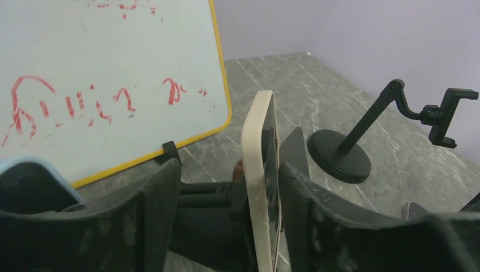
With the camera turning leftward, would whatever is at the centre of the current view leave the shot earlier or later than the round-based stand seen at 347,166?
later

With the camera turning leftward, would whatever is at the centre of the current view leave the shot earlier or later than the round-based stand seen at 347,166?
later

